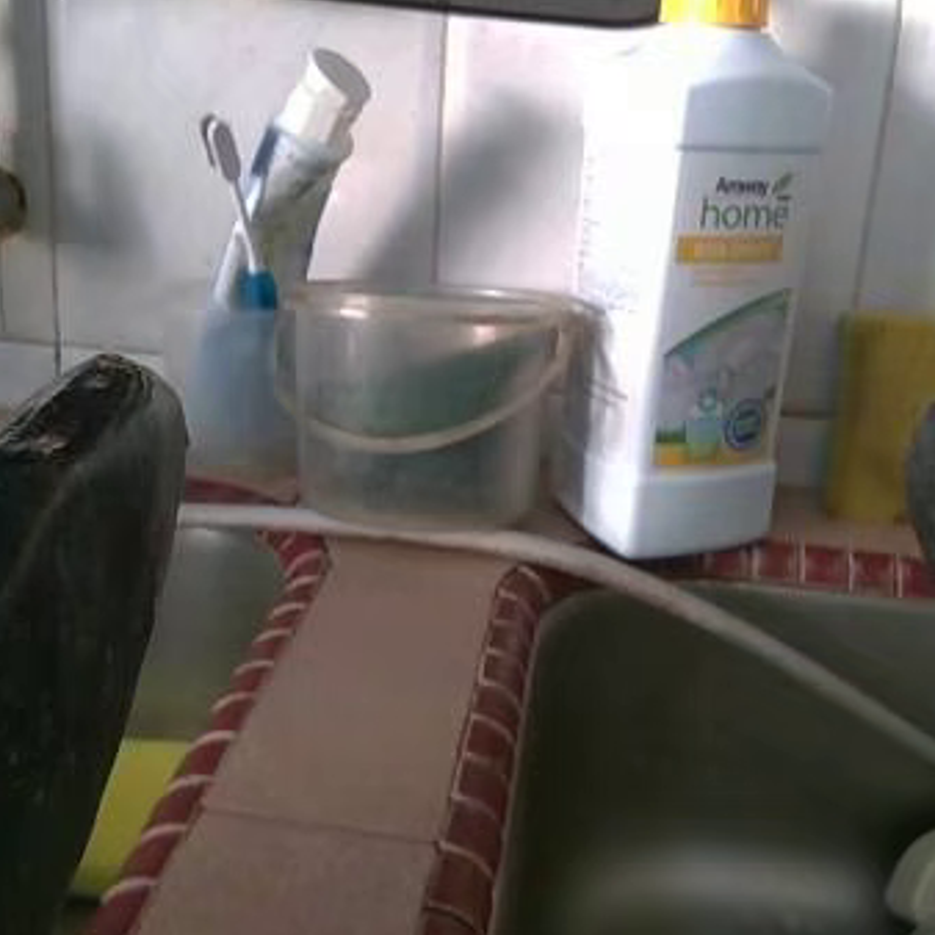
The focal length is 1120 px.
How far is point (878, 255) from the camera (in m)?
0.487
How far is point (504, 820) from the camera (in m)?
0.300
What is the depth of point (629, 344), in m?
0.419
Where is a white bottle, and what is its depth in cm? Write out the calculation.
Location: (706, 120)
Endpoints: (579, 243), (798, 275)
Apparent size = sqrt((798 - 579)^2 + (275 - 243)^2) = 221 px
Actual size ≈ 8.4 cm
Depth = focal length * actual size / apparent size = 1120 * 8.4 / 221 = 42.6 cm
